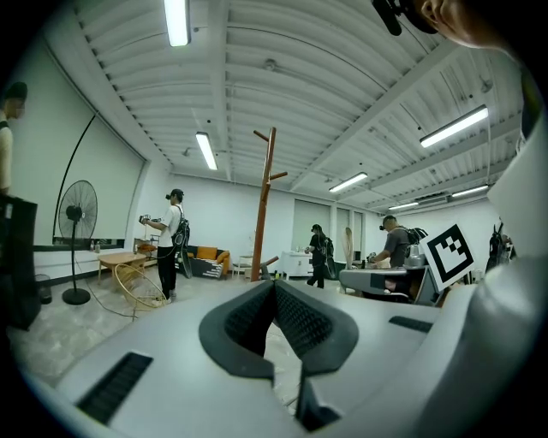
How far is the surface at (186,293) from the surface at (281,168)? -> 13.2 feet
Depth estimate for the surface at (169,289), please. -> 5.1 feet
Estimate the real-world distance between the surface at (187,171) and the surface at (387,191). -> 25.1 feet
Depth comparison between the surface at (306,212) and the surface at (186,293): which is farther? -> the surface at (306,212)
What's the distance from my viewpoint to the surface at (387,191)? -> 13.5 feet
Which has more distance from the camera: the surface at (187,171) or the surface at (165,141)? -> the surface at (187,171)
Estimate the camera's range to the surface at (281,168). -> 12.3 feet
how far between the surface at (165,141) and the surface at (169,289) -> 11.6 feet
